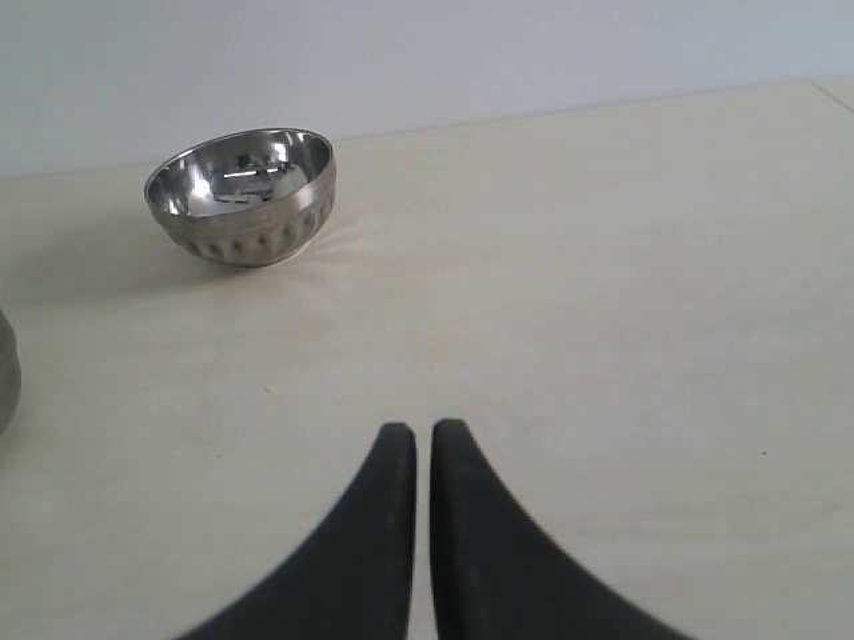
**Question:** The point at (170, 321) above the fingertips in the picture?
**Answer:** Yes.

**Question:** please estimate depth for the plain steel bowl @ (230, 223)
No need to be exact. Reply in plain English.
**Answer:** Judging by eye, the plain steel bowl @ (230, 223) is 42 centimetres from the camera.

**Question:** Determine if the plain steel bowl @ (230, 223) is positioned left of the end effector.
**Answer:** yes

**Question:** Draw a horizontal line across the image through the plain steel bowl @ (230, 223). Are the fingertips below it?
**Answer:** Yes.

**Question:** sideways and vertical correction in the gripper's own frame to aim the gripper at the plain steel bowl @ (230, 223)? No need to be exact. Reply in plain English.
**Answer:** The alignment correction needed for the plain steel bowl @ (230, 223) in the gripper frame is 12 centimetres to the left and 3 centimetres down.

